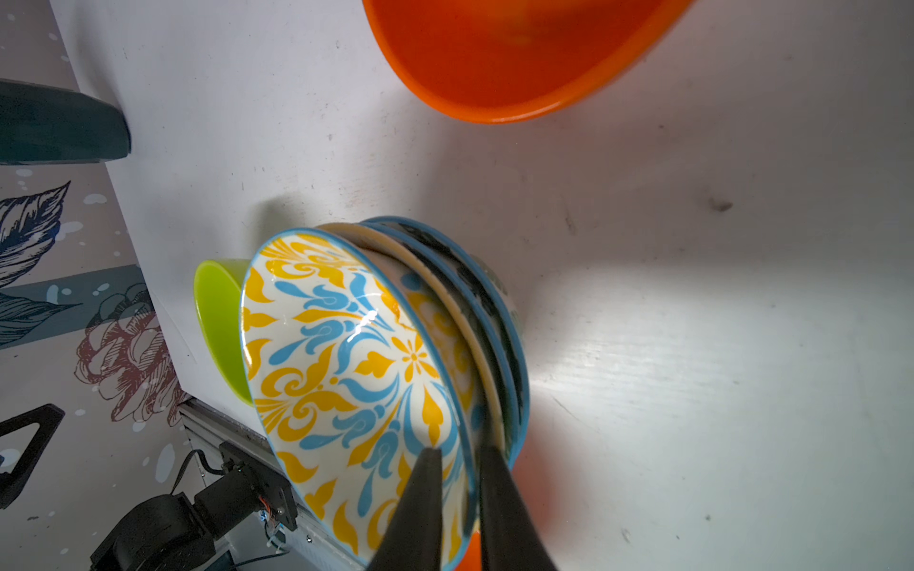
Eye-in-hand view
Does aligning the hand with the yellow-blue floral bowl located at 346,365 involve moving right?
Answer:
no
How much farther forward along the gripper's axis is the yellow-blue floral bowl located at 346,365 than the fingertips? Use a full sentence.
Answer:
In the pointing direction, the distance still to close between the jaws and the yellow-blue floral bowl located at 346,365 is 66 mm.
